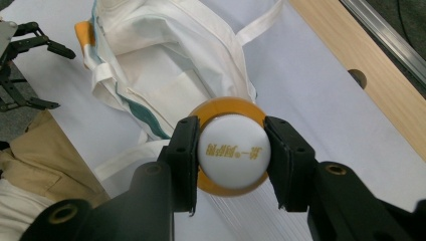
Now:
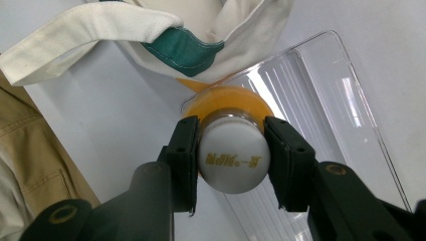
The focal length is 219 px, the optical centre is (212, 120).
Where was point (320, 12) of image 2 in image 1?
[280, 102]
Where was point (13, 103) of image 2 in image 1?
[79, 188]
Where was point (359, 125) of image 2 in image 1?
hidden
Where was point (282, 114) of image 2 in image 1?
hidden
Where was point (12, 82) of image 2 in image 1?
[102, 180]
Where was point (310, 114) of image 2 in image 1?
hidden
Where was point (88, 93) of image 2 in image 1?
hidden
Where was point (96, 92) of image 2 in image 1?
hidden
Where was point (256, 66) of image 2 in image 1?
hidden
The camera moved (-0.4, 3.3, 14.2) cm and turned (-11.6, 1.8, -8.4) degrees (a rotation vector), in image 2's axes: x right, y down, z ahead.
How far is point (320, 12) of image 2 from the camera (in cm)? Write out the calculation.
Match in image 1: (280, 102)
Lens distortion: small
With the camera's turn undone = (280, 102) rotated by (11.6, -1.8, 8.4) degrees = (280, 67)
Shift in y = 67 - 12 = 55 px
Pixels from centre = 67 - 120 = -53 px
Depth = (focal length × move down - pixels from centre × move ahead) / shift = (219 × 3.3 - (-53) × 14.2) / 55 = (722.7 - (-752.6)) / 55 = 1475.3 / 55 = 26.8 cm
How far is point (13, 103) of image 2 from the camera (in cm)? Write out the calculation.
Match in image 1: (79, 188)
Lens distortion: small
With the camera's turn undone = (79, 188) rotated by (11.6, -1.8, 8.4) degrees = (69, 123)
Shift in x = 69 - 13 = 56 px
Pixels from centre = 69 - 212 = -143 px
Depth = (focal length × move right - pixels from centre × move ahead) / shift = (219 × (-0.4) - (-143) × 14.2) / 56 = (-87.6 - (-2030.6)) / 56 = 1943 / 56 = 34.7 cm
